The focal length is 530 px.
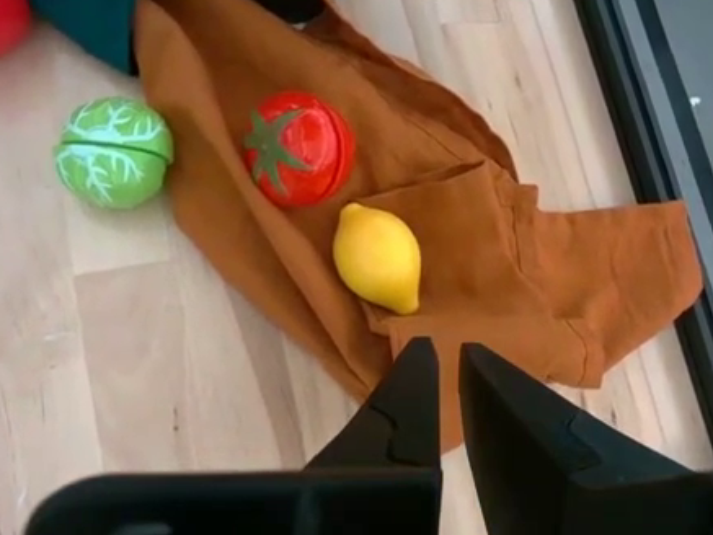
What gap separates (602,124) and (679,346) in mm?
158

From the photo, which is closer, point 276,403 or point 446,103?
point 276,403

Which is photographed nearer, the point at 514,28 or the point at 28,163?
the point at 28,163

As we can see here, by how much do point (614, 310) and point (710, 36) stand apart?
178.3 cm

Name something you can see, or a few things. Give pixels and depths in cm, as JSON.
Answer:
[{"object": "tomato", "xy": [301, 147], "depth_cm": 24.8}, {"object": "lemon", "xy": [377, 256], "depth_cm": 25.9}, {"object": "green cabbage", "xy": [113, 152], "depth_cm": 24.4}, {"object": "orange cloth", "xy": [527, 286], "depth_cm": 29.0}]

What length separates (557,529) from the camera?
0.06 m

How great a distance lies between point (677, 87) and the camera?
1538mm

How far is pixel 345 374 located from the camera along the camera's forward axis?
269 mm

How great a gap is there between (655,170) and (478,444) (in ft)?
1.06

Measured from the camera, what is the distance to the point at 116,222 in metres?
0.28

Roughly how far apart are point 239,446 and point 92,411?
0.232ft

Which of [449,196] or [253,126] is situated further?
[449,196]

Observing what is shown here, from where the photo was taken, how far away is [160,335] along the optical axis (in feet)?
0.89

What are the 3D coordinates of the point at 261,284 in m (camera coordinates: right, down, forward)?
(-0.047, 0.009, 0.271)

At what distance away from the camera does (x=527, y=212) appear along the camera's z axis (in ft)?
1.03

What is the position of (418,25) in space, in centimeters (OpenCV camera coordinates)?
(4.1, -15.7, 34.3)

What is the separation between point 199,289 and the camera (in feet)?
0.92

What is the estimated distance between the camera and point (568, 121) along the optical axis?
1.150ft
